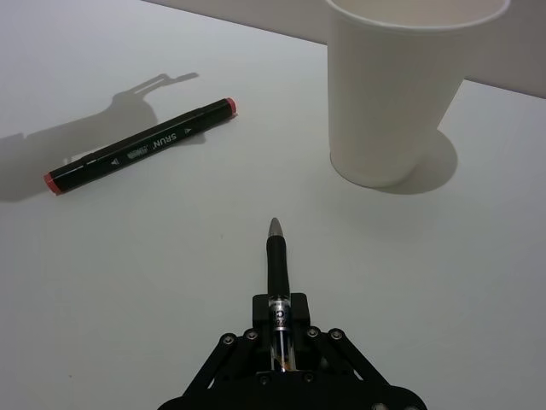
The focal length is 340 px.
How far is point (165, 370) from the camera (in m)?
0.17
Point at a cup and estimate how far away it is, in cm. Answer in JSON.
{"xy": [401, 55], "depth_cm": 15.6}
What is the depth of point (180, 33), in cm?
41.2
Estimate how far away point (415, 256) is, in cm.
21.1
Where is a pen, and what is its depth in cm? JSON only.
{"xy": [283, 358], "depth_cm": 14.0}
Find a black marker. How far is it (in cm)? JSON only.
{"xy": [105, 161], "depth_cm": 25.0}
